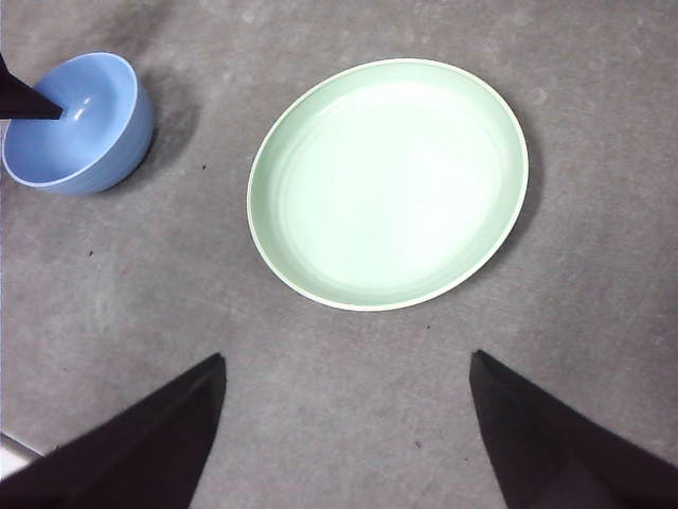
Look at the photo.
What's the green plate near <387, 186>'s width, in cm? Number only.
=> 19.6
